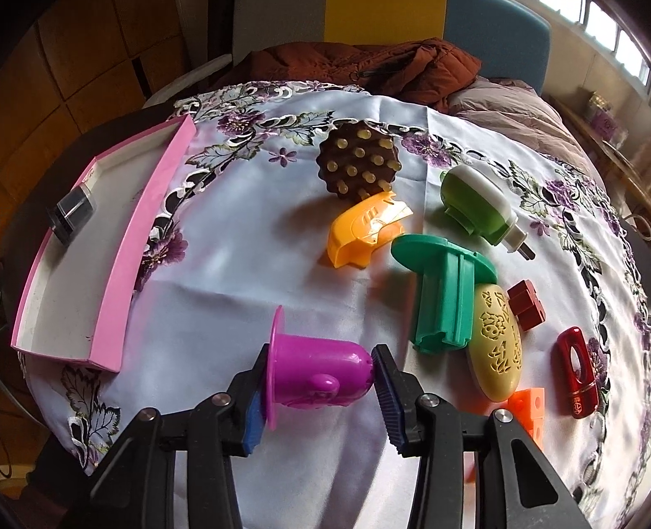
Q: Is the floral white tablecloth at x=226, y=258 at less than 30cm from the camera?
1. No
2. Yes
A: 2
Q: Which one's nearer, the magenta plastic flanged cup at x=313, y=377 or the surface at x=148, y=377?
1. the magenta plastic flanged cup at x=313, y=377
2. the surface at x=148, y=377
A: 1
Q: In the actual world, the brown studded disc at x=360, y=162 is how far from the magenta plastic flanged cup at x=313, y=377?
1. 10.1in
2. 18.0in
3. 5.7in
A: 3
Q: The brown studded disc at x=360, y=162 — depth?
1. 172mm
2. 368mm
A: 1
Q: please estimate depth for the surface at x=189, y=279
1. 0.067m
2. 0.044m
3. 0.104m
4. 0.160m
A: 4
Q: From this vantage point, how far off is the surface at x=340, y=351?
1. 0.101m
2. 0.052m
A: 1
